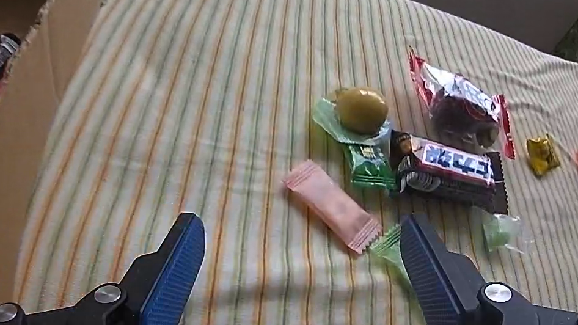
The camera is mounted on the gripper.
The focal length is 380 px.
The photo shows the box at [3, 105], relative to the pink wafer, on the left.
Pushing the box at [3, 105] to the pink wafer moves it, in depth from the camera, farther
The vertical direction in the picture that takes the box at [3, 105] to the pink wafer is down.
